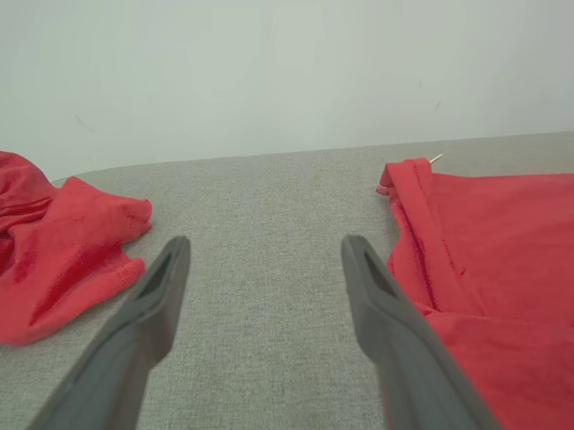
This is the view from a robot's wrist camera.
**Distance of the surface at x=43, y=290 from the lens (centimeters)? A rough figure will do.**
23 centimeters.

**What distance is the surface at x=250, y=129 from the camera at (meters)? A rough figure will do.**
0.64 meters.

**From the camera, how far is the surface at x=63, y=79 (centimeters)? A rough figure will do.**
57 centimeters.

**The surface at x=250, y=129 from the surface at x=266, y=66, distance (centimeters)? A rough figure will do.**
10 centimeters.

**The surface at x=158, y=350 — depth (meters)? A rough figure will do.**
0.08 meters.

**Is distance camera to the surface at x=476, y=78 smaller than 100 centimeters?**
Yep.

